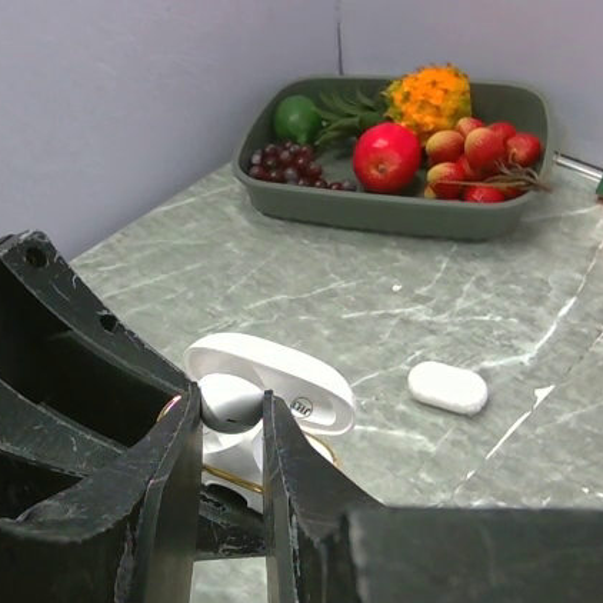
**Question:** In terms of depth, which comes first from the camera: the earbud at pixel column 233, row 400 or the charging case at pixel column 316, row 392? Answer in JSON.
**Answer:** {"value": "earbud"}

